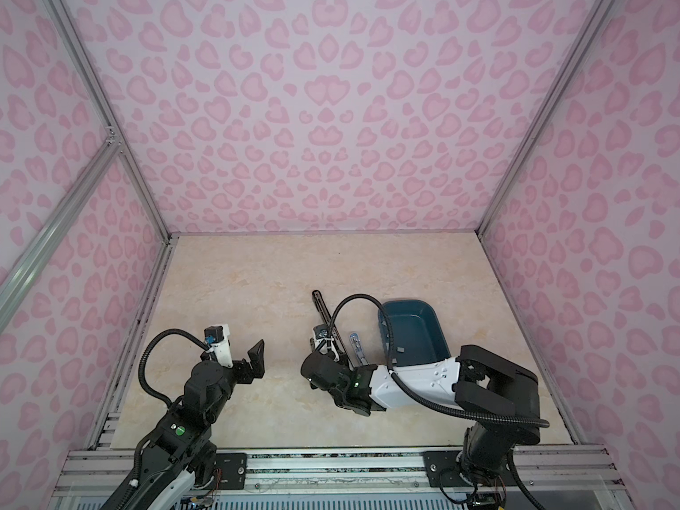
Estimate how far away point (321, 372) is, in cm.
63.9
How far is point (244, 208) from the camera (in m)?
1.179
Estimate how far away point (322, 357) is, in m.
0.660
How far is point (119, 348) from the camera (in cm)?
98.9
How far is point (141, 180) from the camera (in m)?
1.067
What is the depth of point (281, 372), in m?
0.913
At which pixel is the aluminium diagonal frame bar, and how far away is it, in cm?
(88, 177), 81.5 cm
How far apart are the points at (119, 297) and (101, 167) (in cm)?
37.9
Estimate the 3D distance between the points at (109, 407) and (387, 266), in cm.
92.2
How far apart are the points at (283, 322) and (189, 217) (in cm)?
54.5
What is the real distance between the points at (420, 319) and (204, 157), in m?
0.826
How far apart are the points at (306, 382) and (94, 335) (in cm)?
57.7
